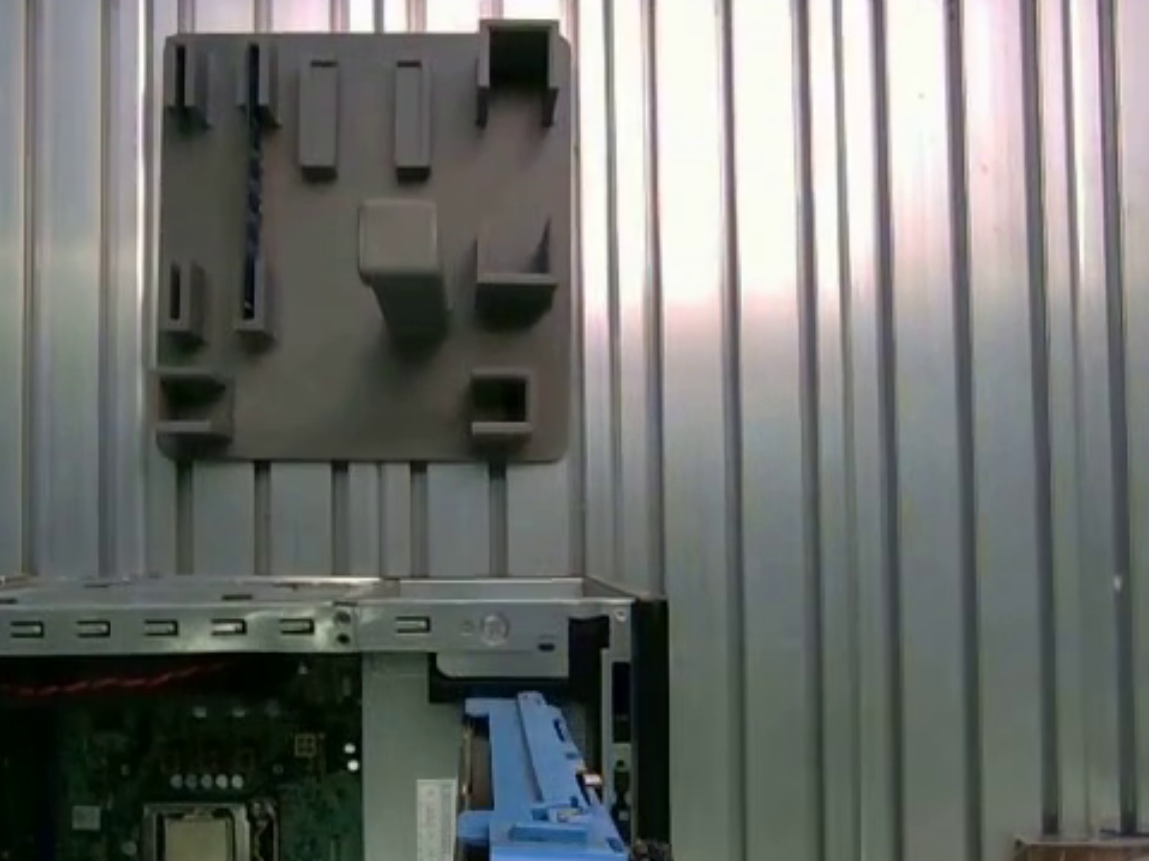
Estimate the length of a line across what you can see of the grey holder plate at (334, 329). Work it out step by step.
Real span ≈ 21.3 cm
Edges: (363, 37), (363, 459)
Span in the image = 459 - 37 = 422 px
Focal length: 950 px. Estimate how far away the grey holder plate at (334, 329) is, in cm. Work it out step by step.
Distance = focal length * real span / span in the image = 950 * 21.3 / 422 = 48.0 cm
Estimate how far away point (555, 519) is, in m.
0.48
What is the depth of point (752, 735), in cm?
47.6
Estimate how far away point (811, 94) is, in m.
0.49
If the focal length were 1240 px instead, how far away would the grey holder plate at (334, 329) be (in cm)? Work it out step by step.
Distance = focal length * real span / span in the image = 1240 * 21.3 / 422 = 62.6 cm
